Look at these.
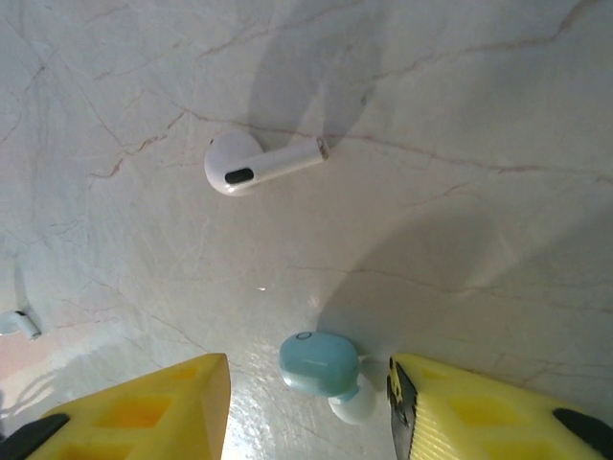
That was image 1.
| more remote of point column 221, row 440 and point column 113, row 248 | point column 113, row 248 |
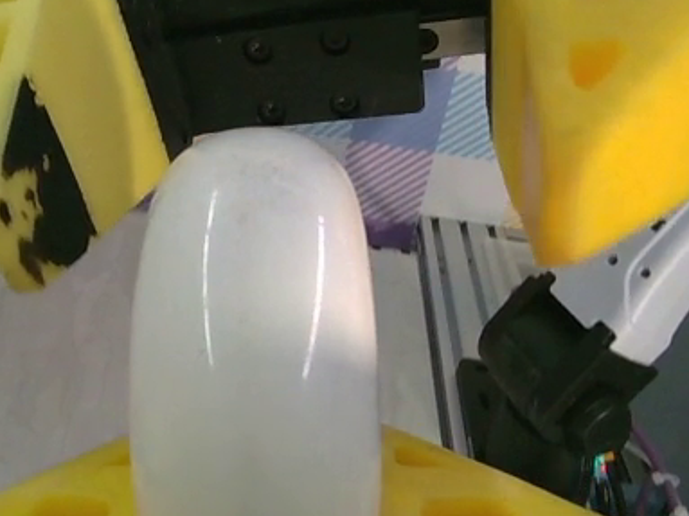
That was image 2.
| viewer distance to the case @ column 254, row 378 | 5.4 cm |
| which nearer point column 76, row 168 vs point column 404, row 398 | point column 76, row 168 |
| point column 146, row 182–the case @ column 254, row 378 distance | 7.5 cm |
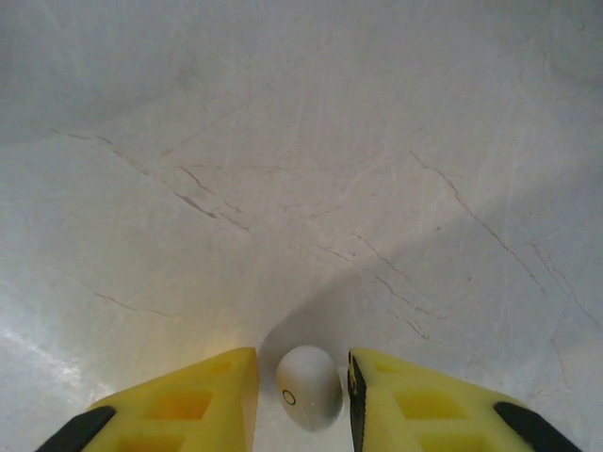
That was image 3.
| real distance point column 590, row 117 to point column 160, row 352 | 13.7 cm |
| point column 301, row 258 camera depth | 9.1 cm |
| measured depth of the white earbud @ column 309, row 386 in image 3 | 8.8 cm |
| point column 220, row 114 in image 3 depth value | 7.7 cm |
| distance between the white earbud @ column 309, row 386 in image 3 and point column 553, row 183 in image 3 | 9.4 cm |
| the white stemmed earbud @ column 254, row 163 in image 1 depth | 8.4 cm |
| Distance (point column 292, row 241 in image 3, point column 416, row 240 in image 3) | 3.6 cm |
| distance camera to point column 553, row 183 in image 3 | 11.2 cm |
